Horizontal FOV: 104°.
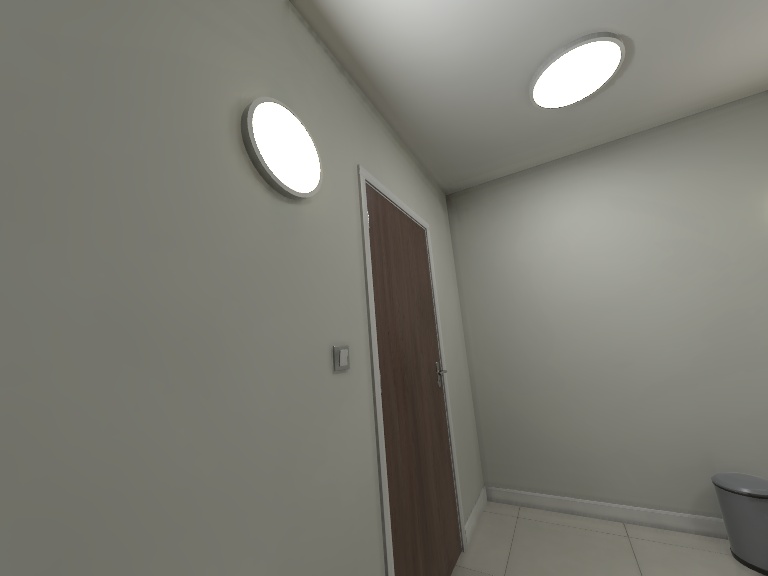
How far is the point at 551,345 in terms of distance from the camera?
2.231 meters

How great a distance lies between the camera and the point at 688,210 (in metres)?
1.955

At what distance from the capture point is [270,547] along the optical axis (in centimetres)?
73.3

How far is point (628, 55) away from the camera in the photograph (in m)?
1.542

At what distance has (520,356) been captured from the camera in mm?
2323

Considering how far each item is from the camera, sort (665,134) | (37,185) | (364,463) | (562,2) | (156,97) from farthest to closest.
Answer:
(665,134) > (562,2) > (364,463) > (156,97) > (37,185)

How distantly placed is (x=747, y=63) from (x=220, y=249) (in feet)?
9.177

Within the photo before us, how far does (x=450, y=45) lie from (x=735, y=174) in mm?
1970

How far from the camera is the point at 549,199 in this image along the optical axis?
7.792 ft

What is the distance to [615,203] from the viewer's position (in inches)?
84.89

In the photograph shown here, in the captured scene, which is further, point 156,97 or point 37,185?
point 156,97

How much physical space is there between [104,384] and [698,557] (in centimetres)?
265.8

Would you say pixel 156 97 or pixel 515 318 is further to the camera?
pixel 515 318

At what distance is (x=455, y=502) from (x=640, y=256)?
2.001m

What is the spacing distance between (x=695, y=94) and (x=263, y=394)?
2.854 metres

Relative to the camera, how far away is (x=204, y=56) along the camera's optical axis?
80.7 cm

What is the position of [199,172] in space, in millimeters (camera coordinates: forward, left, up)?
(738, 452, 283)

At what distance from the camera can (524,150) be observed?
2.248 metres

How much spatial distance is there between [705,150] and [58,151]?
308.1 cm

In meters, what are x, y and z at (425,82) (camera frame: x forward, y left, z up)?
(1.602, -0.221, 1.092)

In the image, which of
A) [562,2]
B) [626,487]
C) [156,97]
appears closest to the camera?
[156,97]

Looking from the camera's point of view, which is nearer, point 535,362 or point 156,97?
point 156,97

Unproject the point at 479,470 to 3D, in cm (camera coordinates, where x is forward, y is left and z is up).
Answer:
(229.3, -72.7, -138.8)
